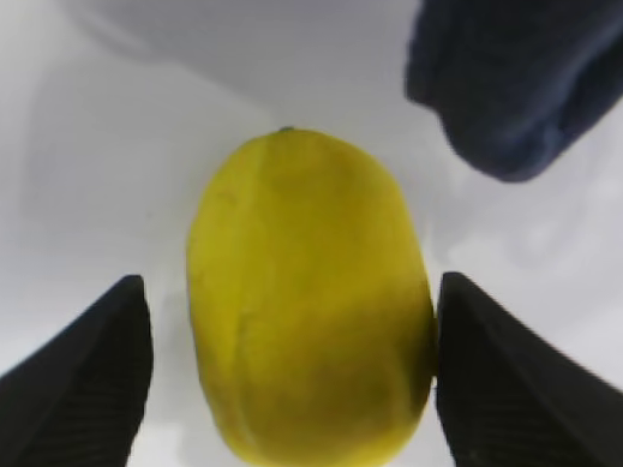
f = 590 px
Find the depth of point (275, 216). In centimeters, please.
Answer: 10.4 centimeters
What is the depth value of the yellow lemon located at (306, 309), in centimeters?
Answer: 10.3 centimeters
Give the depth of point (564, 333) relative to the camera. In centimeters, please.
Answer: 16.2 centimeters
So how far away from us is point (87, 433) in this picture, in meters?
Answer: 0.087 meters
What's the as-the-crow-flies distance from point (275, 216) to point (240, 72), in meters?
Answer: 0.056 meters
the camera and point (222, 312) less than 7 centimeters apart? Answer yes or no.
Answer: no
